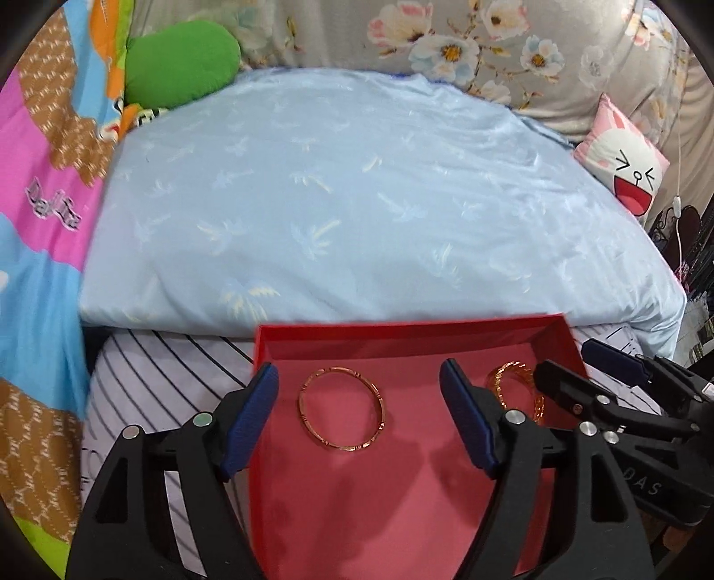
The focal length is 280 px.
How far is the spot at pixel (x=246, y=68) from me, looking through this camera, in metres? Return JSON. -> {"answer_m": 0.566}
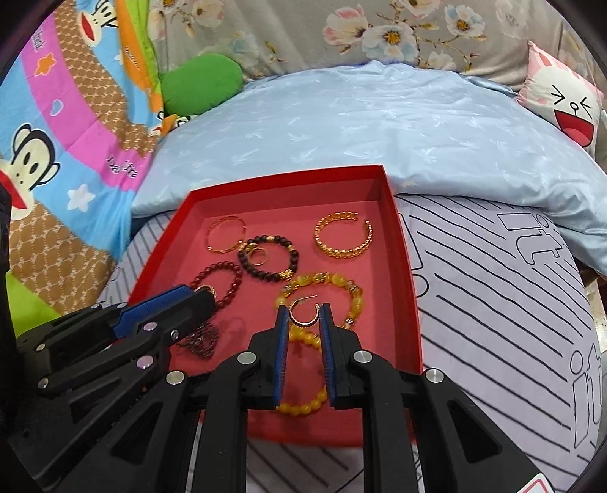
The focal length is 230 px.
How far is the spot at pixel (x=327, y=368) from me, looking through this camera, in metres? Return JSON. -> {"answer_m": 0.078}
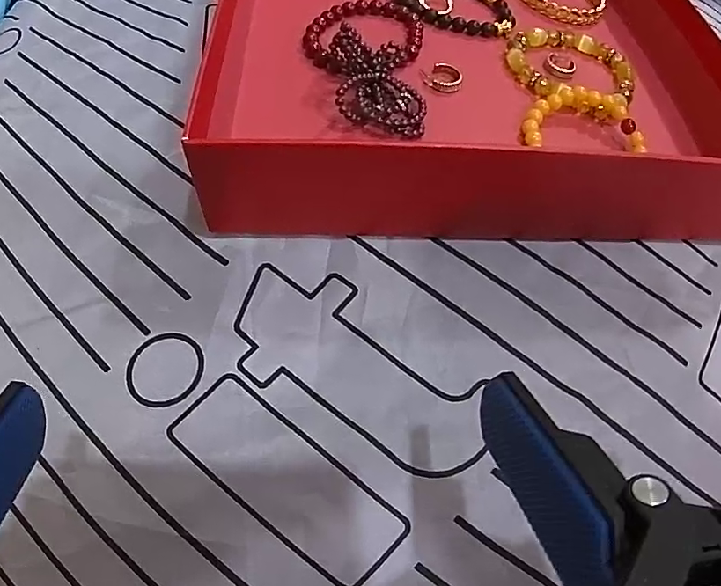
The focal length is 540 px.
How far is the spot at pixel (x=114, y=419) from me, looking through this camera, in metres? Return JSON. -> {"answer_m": 0.157}
